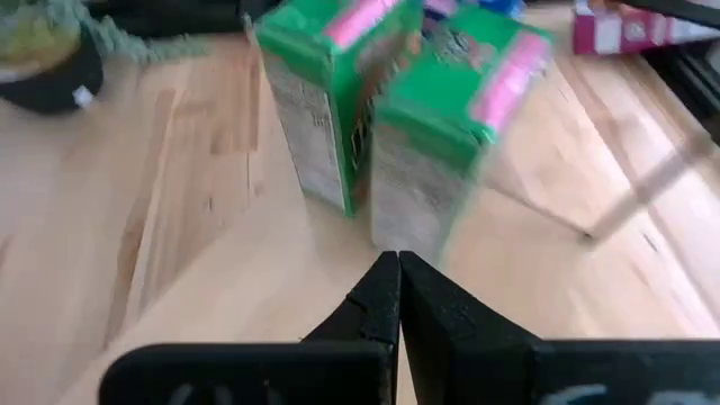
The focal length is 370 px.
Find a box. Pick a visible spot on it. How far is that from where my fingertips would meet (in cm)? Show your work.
Where the fingertips would meet: pixel (402, 265), depth ≈ 10.9 cm
Box: pixel (448, 101), depth ≈ 12.2 cm
Forward = object depth - fingertip depth = 12.2 - 10.9 = 1.3 cm
Right of the fingertips ≈ 1.7 cm
Down from the fingertips ≈ -5.2 cm
Total distance = √(forward² + right² + down²) = √(1.3² + 1.7² + (-5.2)²) = 5.6 cm
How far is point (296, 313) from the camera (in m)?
0.21
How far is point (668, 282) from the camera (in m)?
0.26
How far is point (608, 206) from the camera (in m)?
0.29
